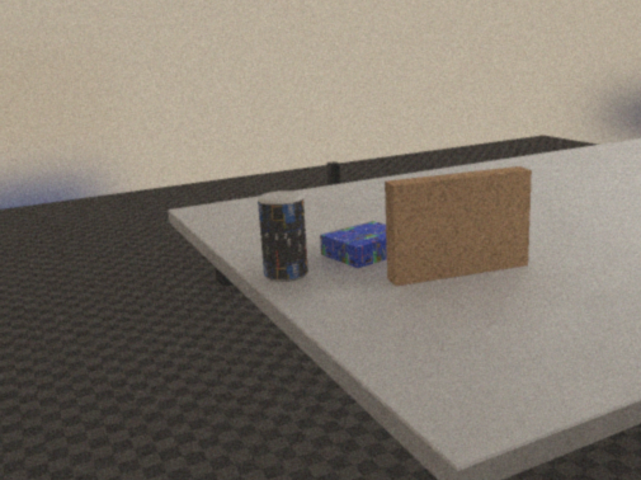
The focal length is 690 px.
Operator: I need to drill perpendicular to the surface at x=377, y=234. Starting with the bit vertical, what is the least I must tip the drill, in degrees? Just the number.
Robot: 1
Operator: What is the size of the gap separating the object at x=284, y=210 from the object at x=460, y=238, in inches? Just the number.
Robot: 4.7
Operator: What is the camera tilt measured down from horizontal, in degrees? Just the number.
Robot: 17
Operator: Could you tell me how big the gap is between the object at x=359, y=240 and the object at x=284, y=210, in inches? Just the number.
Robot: 2.4
